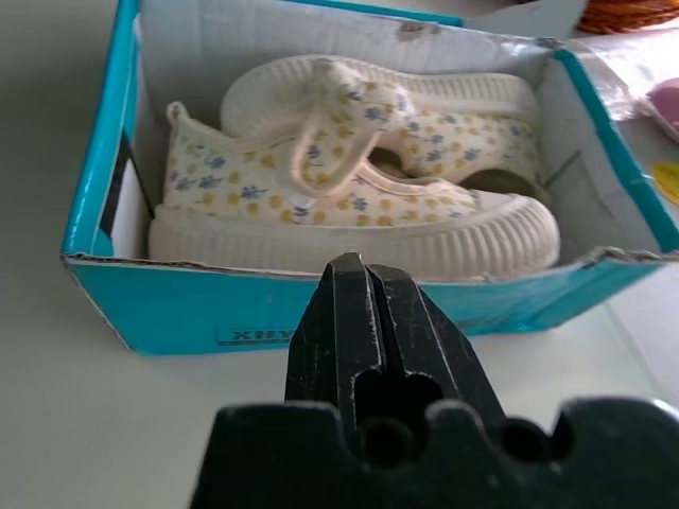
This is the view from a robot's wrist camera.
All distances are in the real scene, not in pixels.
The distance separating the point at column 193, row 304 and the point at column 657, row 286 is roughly 0.274 metres.
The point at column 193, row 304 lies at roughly 0.138 metres from the camera.
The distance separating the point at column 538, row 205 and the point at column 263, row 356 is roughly 0.135 metres.
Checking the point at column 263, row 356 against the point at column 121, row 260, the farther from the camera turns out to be the point at column 263, row 356.
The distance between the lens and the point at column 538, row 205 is 0.174 metres.
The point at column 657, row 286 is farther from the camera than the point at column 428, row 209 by 0.093 metres.
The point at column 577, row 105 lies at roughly 0.207 metres from the camera.
